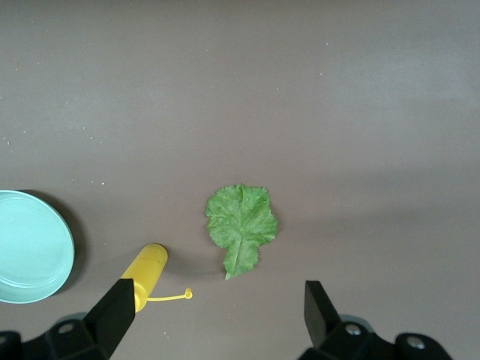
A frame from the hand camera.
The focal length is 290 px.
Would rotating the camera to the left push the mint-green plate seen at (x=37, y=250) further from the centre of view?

no

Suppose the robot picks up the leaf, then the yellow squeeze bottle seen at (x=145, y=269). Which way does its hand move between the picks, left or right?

left

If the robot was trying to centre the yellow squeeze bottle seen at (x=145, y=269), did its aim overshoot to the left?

no

